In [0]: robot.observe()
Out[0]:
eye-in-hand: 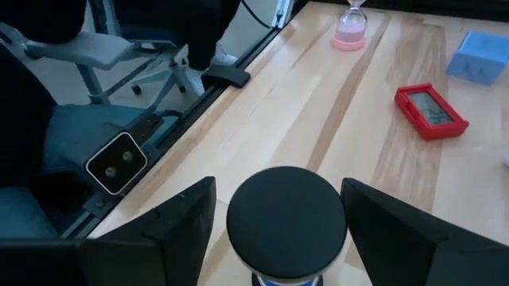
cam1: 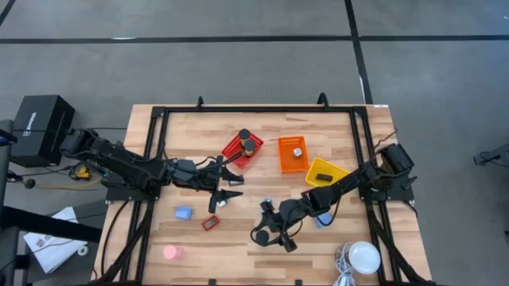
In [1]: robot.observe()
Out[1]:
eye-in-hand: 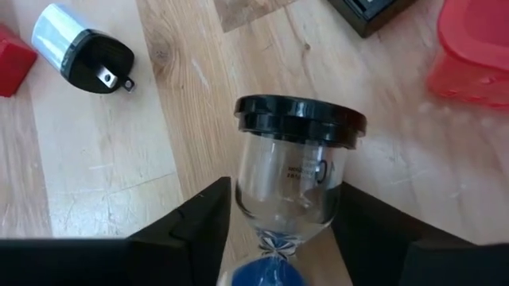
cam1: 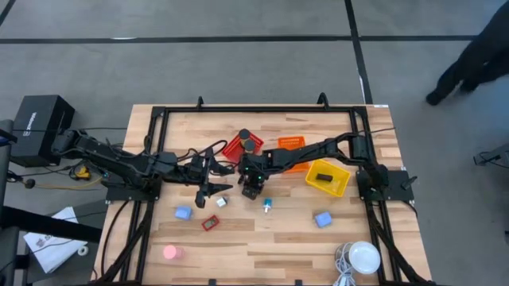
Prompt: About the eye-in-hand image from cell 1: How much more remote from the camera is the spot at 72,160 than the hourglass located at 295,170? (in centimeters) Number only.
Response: 6.6

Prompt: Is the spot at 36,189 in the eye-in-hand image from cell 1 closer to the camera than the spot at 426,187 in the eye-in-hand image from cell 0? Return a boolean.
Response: true

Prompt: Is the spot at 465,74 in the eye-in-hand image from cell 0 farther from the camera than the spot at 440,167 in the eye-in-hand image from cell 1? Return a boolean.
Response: true

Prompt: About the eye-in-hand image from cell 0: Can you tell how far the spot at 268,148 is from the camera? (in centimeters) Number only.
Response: 24.9

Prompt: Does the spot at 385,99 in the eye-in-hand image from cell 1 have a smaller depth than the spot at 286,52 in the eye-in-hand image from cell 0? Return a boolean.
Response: true

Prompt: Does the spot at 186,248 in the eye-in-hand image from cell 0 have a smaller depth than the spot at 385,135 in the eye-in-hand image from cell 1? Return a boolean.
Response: true

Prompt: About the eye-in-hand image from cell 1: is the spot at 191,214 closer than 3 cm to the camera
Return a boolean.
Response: false

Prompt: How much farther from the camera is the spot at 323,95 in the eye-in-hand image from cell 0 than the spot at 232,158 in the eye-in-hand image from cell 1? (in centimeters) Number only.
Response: 16.9

